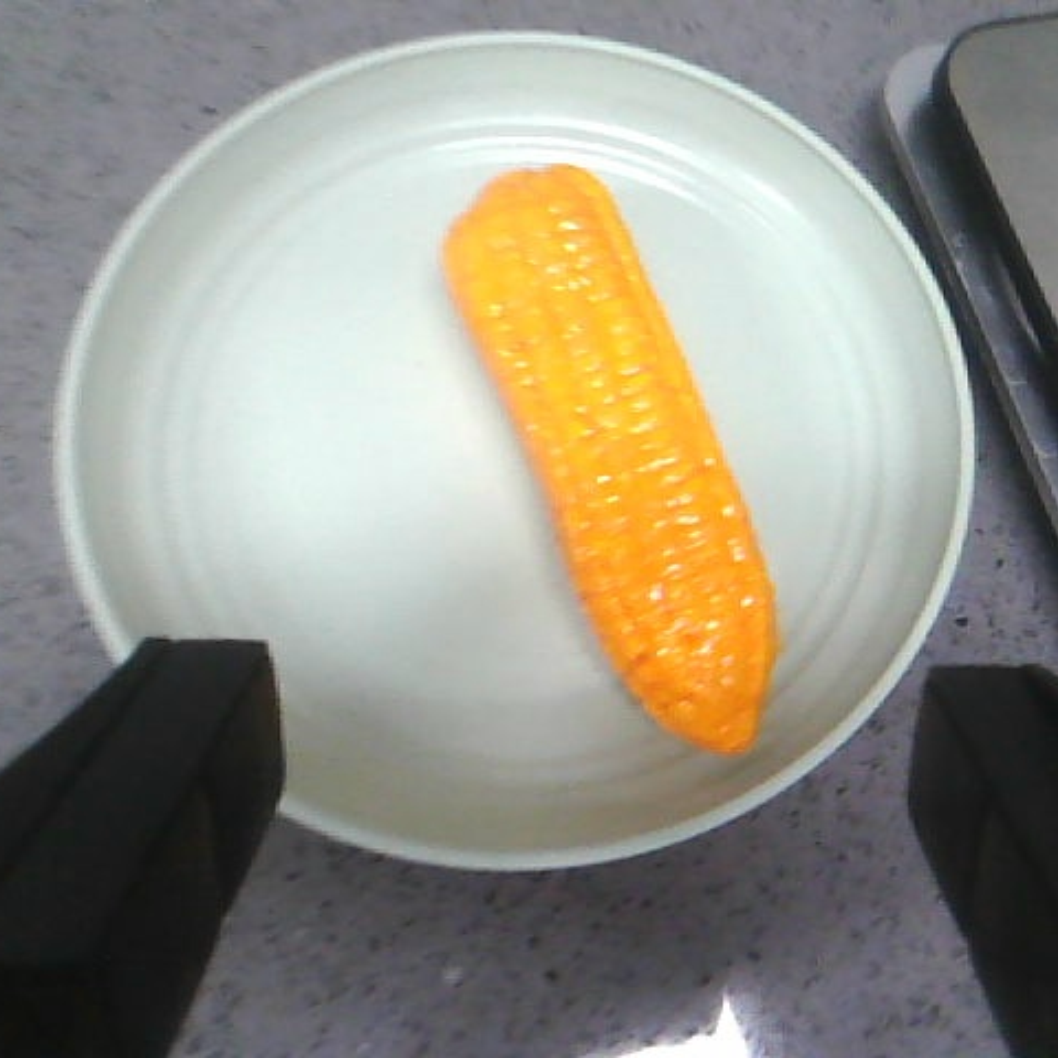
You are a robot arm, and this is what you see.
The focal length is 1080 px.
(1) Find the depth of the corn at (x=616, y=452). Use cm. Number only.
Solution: 22.0
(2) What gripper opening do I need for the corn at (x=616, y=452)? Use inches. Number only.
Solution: 1.5
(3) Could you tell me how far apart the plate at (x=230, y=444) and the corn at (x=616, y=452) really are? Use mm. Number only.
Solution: 92
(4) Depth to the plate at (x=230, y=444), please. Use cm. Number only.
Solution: 24.8
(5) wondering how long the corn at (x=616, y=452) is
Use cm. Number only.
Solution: 13.5
